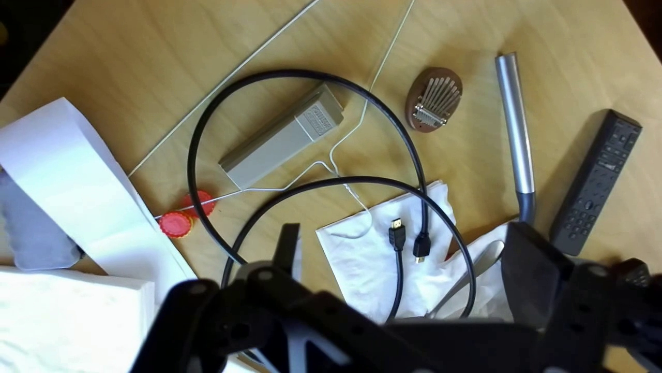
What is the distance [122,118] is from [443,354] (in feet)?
1.304

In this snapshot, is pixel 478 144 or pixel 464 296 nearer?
pixel 478 144

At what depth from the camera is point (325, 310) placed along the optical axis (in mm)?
91

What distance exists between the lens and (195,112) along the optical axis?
15.38 inches

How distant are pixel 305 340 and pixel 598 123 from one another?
497mm

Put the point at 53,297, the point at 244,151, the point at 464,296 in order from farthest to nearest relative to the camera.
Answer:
the point at 464,296 > the point at 53,297 > the point at 244,151

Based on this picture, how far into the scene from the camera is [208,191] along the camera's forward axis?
16.46 inches

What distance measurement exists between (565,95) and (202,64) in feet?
1.312

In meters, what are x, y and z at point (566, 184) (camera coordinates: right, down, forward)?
(0.288, -0.005, 0.472)

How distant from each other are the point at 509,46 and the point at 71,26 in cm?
43.7

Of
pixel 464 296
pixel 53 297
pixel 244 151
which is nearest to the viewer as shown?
pixel 244 151

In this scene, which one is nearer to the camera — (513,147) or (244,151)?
(244,151)

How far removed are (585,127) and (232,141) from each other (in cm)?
41.0

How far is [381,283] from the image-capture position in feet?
1.561

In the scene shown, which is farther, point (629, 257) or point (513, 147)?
point (629, 257)

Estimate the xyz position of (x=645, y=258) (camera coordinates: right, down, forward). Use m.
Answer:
(0.429, 0.096, 0.523)

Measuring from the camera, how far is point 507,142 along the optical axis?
443 mm

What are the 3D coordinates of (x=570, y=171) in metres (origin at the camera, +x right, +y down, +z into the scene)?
(0.290, -0.021, 0.467)

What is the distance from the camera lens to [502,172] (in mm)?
455

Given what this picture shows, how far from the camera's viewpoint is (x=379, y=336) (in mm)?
82

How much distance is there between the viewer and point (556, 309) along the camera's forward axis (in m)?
0.092

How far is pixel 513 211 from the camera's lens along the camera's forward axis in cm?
47.4

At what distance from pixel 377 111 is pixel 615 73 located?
28.1cm
